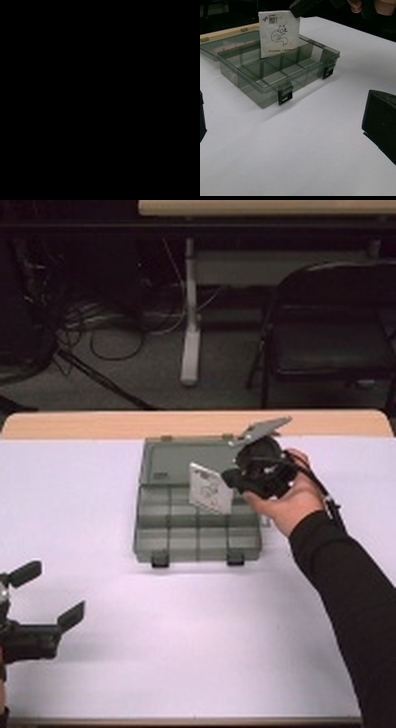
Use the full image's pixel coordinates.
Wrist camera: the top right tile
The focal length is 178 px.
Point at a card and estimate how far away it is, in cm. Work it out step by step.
Position in the image: (279, 33)
Edge pixels: (259, 34), (298, 32)
Span in pixels = √((298 − 259)² + (34 − 32)²) = 39 px
Real span ≈ 7.4 cm
Depth = focal length × real span / span in pixels = 178 × 7.4 / 39 = 33.8 cm
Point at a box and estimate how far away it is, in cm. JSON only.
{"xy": [279, 68], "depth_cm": 34.7}
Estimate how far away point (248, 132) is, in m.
0.233
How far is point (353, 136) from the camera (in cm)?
23.9
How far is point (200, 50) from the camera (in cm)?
37.1
